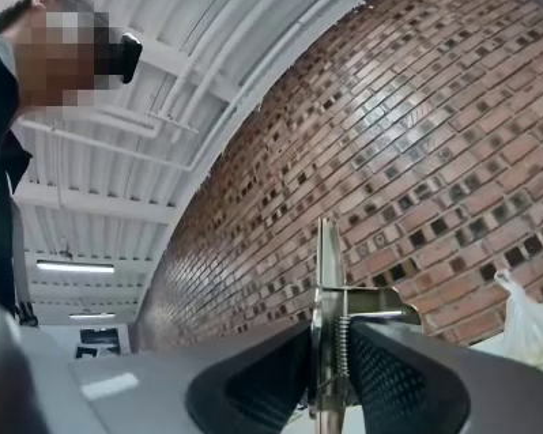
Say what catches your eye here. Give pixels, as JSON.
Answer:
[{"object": "board", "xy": [327, 275]}]

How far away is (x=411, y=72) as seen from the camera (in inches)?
22.13

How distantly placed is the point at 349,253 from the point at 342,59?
3.129 ft

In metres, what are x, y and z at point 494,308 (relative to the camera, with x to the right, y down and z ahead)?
(0.556, 0.248, 0.301)

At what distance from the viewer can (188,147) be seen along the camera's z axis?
2016 millimetres

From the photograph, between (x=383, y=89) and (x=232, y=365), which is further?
(x=383, y=89)

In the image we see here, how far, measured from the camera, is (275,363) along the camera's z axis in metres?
0.079

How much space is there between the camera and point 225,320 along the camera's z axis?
1317 millimetres

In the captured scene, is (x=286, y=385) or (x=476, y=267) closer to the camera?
(x=286, y=385)

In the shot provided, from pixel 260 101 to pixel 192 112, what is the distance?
1.759ft

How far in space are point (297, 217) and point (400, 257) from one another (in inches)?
19.12

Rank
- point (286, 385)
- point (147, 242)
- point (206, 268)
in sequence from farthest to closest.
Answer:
point (147, 242) → point (206, 268) → point (286, 385)

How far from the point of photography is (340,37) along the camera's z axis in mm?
885

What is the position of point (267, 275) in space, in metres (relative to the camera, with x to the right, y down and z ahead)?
(-0.027, 0.290, 1.023)

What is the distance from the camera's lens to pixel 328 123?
85.2cm

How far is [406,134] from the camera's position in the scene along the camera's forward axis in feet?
1.861

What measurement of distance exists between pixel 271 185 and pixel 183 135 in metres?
1.290

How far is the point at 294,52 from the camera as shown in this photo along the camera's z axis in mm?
1171
